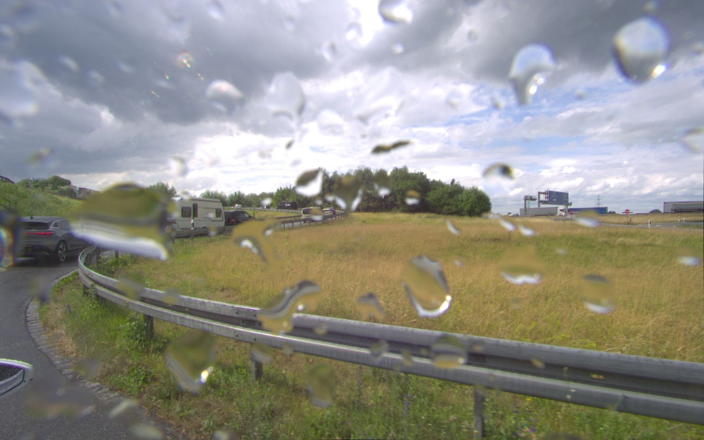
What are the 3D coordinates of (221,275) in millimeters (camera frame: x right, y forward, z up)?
(-3617, 9936, -1310)

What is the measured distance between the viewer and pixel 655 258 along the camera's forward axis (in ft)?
62.2

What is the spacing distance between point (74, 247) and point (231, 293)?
28.4 feet

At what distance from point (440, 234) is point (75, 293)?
982 inches

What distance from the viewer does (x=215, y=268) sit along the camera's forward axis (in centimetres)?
1152

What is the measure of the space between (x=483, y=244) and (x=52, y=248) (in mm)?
22248

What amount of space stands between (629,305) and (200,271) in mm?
11155

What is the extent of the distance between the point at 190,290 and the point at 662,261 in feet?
69.0

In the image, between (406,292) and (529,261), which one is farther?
(529,261)

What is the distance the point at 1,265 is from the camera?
11.1 metres

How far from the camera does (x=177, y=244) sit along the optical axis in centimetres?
1860

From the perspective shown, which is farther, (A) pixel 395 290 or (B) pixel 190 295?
(A) pixel 395 290

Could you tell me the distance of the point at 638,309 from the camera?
23.2 feet

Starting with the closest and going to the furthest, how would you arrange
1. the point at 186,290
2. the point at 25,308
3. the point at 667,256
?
the point at 25,308 → the point at 186,290 → the point at 667,256

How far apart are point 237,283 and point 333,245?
12.6m

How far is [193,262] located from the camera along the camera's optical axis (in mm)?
12613

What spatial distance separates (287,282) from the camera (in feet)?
28.1

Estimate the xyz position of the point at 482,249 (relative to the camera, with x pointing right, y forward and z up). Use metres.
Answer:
(7.99, 22.09, -1.38)

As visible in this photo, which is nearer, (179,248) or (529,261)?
(179,248)

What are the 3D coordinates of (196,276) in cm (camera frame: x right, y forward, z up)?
(-448, 1034, -137)

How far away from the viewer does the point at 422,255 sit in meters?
20.5

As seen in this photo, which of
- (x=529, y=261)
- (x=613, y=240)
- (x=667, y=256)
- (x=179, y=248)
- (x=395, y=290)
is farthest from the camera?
(x=613, y=240)

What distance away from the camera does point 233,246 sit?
18.8 m
